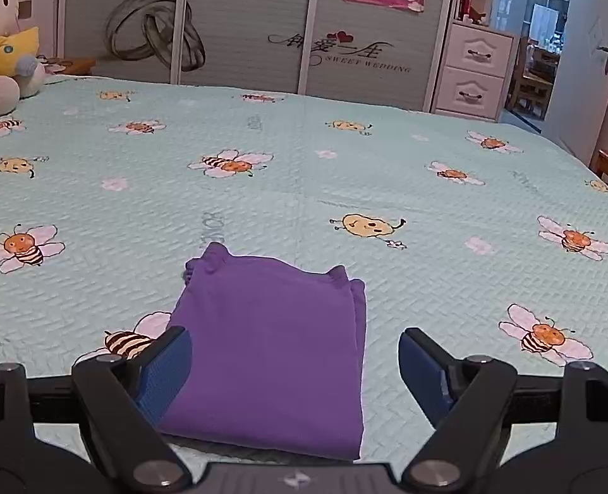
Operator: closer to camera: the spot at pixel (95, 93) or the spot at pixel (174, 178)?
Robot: spot at pixel (174, 178)
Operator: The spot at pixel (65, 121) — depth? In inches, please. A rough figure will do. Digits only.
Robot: 43
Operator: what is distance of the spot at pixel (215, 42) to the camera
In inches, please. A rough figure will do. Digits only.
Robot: 87
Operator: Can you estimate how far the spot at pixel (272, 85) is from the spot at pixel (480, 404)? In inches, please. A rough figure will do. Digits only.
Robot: 95
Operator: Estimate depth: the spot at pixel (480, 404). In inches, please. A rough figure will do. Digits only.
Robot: 3
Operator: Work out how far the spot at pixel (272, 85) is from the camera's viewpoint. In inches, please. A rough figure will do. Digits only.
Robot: 92
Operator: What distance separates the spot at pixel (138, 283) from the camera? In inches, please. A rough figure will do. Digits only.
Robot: 24
